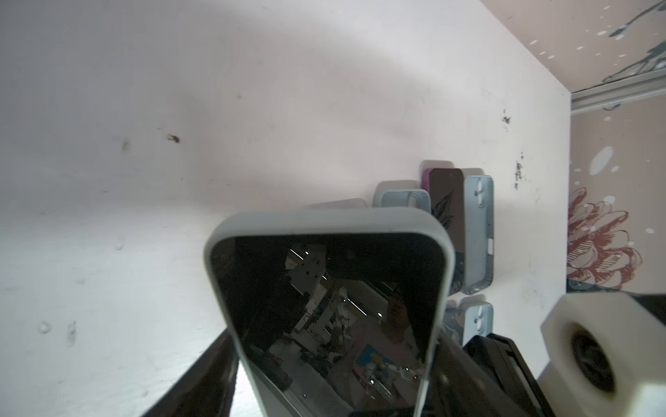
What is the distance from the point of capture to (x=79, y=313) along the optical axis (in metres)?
0.12

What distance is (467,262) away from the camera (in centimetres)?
31.9

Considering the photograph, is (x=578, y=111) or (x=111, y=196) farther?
(x=578, y=111)

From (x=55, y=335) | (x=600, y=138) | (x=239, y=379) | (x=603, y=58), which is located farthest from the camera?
(x=600, y=138)

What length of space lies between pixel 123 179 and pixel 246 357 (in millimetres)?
116

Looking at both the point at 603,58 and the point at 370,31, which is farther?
the point at 603,58

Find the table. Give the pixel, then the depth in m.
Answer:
(179,107), 0.145 m

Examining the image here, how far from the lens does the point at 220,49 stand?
0.16 metres

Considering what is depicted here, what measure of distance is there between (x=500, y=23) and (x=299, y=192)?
0.45 meters

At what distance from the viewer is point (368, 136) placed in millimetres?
228

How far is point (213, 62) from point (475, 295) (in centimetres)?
39.8

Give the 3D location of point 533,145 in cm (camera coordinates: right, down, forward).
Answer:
(38.5, -10.5, 44.6)

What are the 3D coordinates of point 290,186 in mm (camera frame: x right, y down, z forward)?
(-33, -13, 185)

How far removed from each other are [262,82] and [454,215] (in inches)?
9.99

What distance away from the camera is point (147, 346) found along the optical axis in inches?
5.44

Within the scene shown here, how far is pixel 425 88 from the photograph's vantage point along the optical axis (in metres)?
0.27

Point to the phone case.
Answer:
[324,222]

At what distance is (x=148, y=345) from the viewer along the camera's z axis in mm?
138

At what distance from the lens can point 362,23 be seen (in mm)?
223
